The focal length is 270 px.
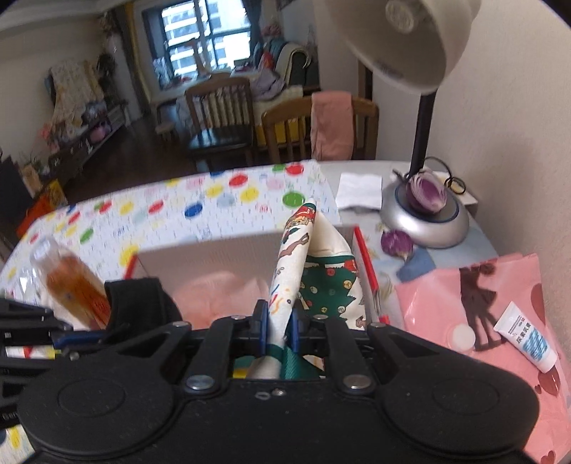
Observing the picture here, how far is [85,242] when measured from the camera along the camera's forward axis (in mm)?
508

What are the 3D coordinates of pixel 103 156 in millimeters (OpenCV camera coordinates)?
(-2458, -1218, 2951)

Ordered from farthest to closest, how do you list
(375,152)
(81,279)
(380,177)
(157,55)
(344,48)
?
1. (157,55)
2. (344,48)
3. (375,152)
4. (380,177)
5. (81,279)

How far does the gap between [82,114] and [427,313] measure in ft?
14.039

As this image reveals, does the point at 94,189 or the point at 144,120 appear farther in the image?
the point at 144,120

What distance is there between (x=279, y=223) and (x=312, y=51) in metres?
1.797

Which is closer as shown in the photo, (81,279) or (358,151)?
(81,279)

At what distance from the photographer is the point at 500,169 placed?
1.184 feet

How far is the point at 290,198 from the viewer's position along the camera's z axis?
1.669 ft

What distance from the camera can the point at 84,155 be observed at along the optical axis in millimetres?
2651

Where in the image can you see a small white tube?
(524, 339)

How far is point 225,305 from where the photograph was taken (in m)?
0.266

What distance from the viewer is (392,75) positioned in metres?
0.223

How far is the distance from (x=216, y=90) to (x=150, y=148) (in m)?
1.665

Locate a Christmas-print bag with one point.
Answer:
[311,271]

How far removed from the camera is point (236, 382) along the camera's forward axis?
5.7 centimetres

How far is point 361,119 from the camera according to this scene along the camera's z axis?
92.3cm

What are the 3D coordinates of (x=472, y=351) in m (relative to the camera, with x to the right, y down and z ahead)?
(0.239, 0.135, 0.249)

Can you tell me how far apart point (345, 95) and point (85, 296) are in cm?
98.5
